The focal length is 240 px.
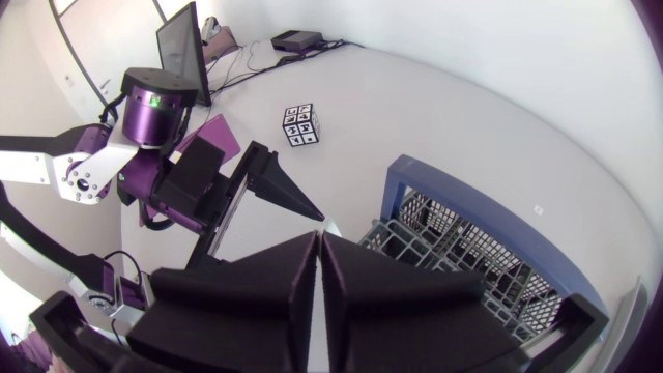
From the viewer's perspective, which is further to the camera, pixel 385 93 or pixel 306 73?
pixel 306 73

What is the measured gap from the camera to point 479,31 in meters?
0.394

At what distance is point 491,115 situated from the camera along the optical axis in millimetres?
417

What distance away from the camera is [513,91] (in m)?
0.415

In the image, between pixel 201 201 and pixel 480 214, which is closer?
pixel 480 214

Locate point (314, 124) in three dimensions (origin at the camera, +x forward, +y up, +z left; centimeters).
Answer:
(46.5, 10.0, 1.5)

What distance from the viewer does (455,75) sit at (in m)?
0.538

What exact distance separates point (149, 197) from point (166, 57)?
106.7 cm

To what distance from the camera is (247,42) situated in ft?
5.314

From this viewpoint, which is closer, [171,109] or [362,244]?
[171,109]

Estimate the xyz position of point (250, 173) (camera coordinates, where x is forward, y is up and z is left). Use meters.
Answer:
(0.212, 0.001, 0.067)

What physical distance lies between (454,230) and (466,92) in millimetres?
459

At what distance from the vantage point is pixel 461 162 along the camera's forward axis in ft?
1.211

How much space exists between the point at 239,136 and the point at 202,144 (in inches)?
17.94

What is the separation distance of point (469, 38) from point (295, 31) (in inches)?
29.48

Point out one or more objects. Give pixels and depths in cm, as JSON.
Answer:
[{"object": "small patterned marker cube", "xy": [301, 123], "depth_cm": 44.9}]

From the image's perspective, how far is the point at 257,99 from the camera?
26.67 inches

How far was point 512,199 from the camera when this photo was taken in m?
0.297
